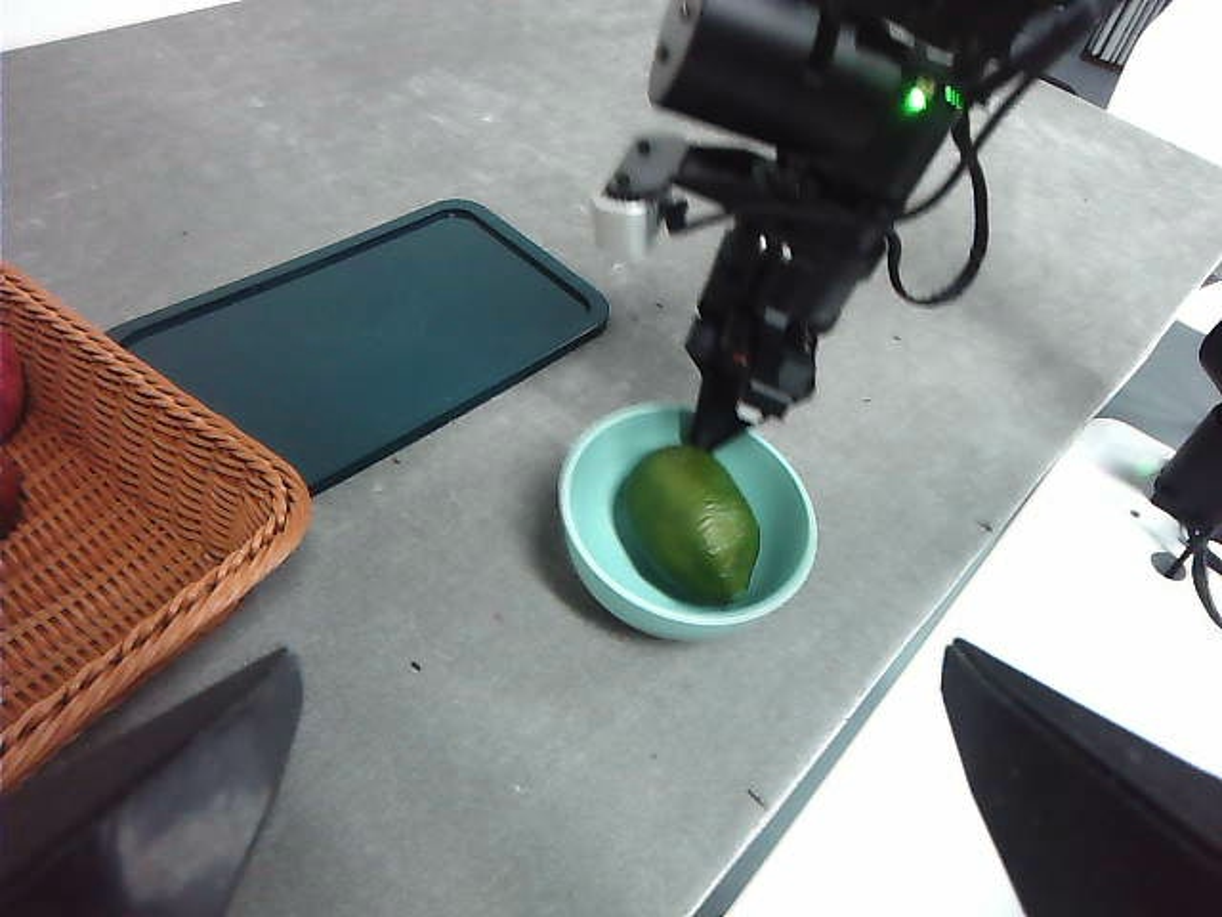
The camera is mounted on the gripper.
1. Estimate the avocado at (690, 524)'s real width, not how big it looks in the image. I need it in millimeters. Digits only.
64
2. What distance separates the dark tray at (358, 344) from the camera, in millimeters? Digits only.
516
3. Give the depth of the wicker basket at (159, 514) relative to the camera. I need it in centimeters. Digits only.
41.8
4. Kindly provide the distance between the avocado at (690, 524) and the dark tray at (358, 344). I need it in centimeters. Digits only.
23.8
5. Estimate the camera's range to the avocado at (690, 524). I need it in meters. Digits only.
0.412
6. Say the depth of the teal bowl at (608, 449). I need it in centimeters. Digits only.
44.3
